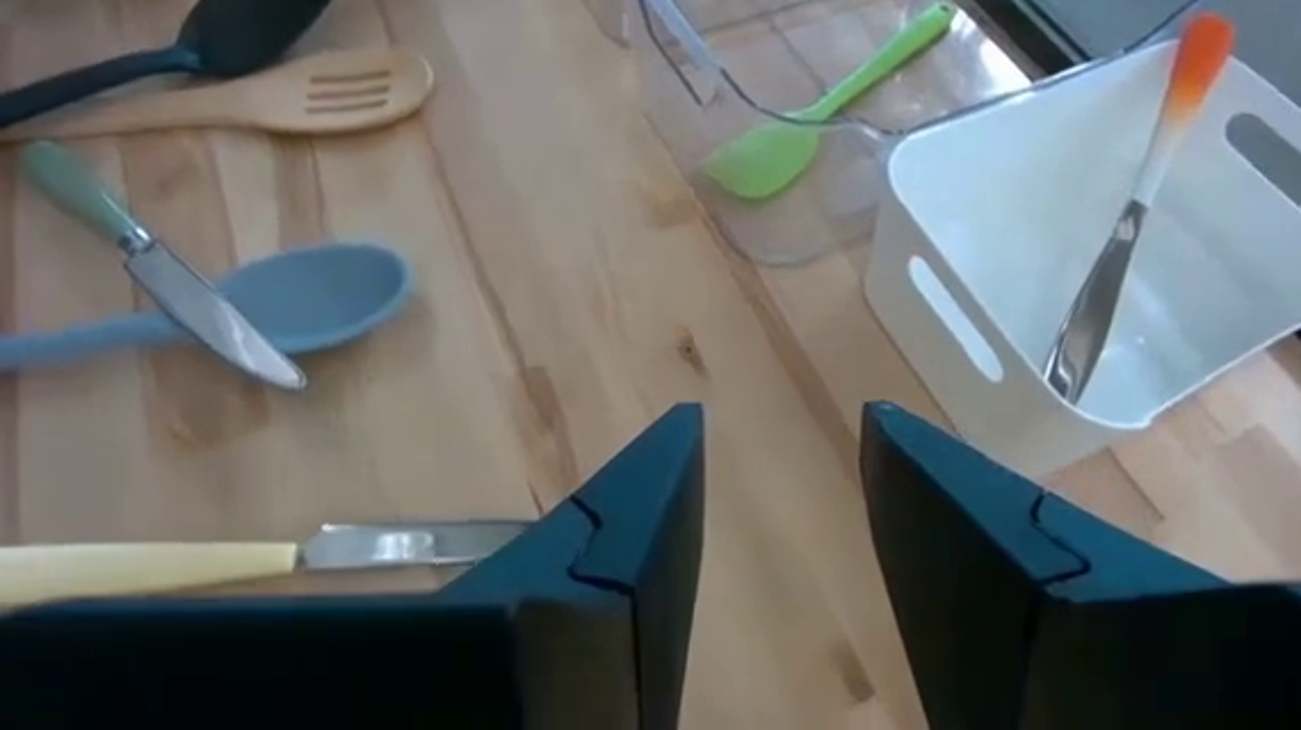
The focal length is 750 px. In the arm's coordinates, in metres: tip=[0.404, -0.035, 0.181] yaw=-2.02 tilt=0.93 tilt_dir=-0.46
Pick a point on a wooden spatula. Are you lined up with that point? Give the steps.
Wooden spatula: pixel (336, 92)
Where the gripper would land if lowered straight down: (745, 648)
Error right in the image ≈ -0.216 m
Error up in the image ≈ 0.263 m
Image right, in the arm's axes = (cos(yaw), sin(yaw)) = (cos(-2.02), sin(-2.02)) = (-0.434, -0.901)
Image up, in the arm's axes = (-sin(yaw), cos(yaw)) = (0.901, -0.434)
Move = error right * image right + error up * image up = -0.216 * (-0.434, -0.901) + 0.263 * (0.901, -0.434) = (0.331, 0.080) m
Goal = tip + move = (0.404, -0.035) + (0.331, 0.080) = (0.735, 0.045) m
Distance to move = sqrt(0.331^2 + 0.080^2) = 0.341 m
Lined up (within 0.02 m)? 0.341 >= 0.02, so no
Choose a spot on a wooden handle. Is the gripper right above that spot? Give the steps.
Wooden handle: pixel (49, 571)
Where the gripper would land if lowered straight down: (745, 648)
Error right in the image ≈ -0.244 m
Error up in the image ≈ 0.017 m
Image right, in the arm's axes = (cos(yaw), sin(yaw)) = (cos(-2.02), sin(-2.02)) = (-0.434, -0.901)
Image up, in the arm's axes = (-sin(yaw), cos(yaw)) = (0.901, -0.434)
Move = error right * image right + error up * image up = -0.244 * (-0.434, -0.901) + 0.017 * (0.901, -0.434) = (0.121, 0.212) m
Goal = tip + move = (0.404, -0.035) + (0.121, 0.212) = (0.525, 0.177) m
Distance to move = sqrt(0.121^2 + 0.212^2) = 0.244 m
Lined up (within 0.02 m)? 0.244 >= 0.02, so no
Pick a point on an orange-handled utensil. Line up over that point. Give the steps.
Orange-handled utensil: pixel (1203, 46)
Where the gripper would land if lowered straight down: (745, 648)
Error right in the image ≈ 0.206 m
Error up in the image ≈ 0.240 m
Image right, in the arm's axes = (cos(yaw), sin(yaw)) = (cos(-2.02), sin(-2.02)) = (-0.434, -0.901)
Image up, in the arm's axes = (-sin(yaw), cos(yaw)) = (0.901, -0.434)
Move = error right * image right + error up * image up = 0.206 * (-0.434, -0.901) + 0.240 * (0.901, -0.434) = (0.127, -0.290) m
Goal = tip + move = (0.404, -0.035) + (0.127, -0.290) = (0.531, -0.325) m
Distance to move = sqrt(0.127^2 + (-0.290)^2) = 0.317 m
Already lined up (within 0.02 m)? 0.317 >= 0.02, so no
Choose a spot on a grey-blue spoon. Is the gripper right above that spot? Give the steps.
Grey-blue spoon: pixel (316, 295)
Where the gripper would land if lowered straight down: (745, 648)
Error right in the image ≈ -0.183 m
Error up in the image ≈ 0.131 m
Image right, in the arm's axes = (cos(yaw), sin(yaw)) = (cos(-2.02), sin(-2.02)) = (-0.434, -0.901)
Image up, in the arm's axes = (-sin(yaw), cos(yaw)) = (0.901, -0.434)
Move = error right * image right + error up * image up = -0.183 * (-0.434, -0.901) + 0.131 * (0.901, -0.434) = (0.197, 0.108) m
Goal = tip + move = (0.404, -0.035) + (0.197, 0.108) = (0.601, 0.073) m
Distance to move = sqrt(0.197^2 + 0.108^2) = 0.225 m
Lined up (within 0.02 m)? 0.225 >= 0.02, so no
